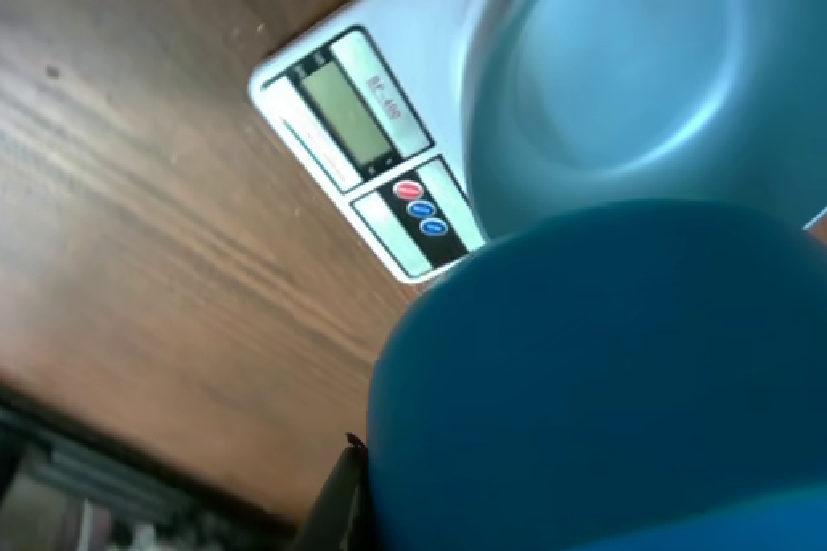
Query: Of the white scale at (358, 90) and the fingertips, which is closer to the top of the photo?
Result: the white scale at (358, 90)
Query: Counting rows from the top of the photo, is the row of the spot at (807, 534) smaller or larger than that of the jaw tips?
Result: larger
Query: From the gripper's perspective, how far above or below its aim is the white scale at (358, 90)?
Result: 4.9 cm up
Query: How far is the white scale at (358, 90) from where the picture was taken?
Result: about 23.9 cm
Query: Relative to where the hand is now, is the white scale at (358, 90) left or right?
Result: left
